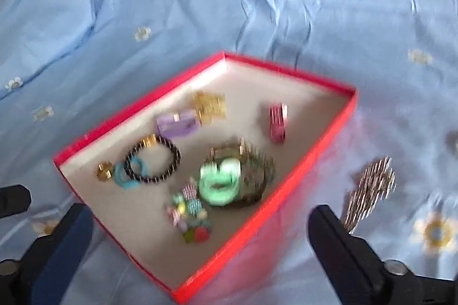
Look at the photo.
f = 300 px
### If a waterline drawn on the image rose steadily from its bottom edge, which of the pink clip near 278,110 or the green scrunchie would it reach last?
the pink clip

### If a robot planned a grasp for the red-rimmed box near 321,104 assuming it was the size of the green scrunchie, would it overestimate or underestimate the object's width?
underestimate

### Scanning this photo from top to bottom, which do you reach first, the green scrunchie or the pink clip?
the pink clip

